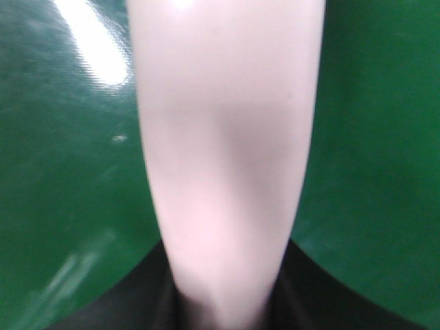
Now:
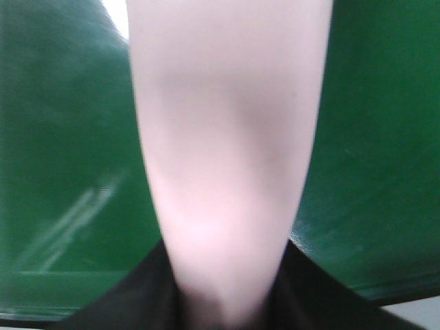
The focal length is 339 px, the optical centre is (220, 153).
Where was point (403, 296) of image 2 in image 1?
out of view
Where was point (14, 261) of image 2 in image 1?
out of view
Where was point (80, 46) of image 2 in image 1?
[49, 152]
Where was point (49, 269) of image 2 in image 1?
out of view
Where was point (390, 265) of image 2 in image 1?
out of view
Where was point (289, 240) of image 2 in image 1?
on the gripper
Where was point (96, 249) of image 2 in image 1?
out of view
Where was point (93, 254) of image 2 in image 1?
out of view
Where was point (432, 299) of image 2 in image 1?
out of view
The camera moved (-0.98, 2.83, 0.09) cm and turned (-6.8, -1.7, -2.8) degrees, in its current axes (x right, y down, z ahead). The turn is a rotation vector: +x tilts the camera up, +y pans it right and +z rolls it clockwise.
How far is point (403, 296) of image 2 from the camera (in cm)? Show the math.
Same point in image 1: out of view, so can't triangulate
Depth ~ 21.4 cm
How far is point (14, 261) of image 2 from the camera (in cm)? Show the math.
Same point in image 1: out of view, so can't triangulate
Depth ~ 21.7 cm
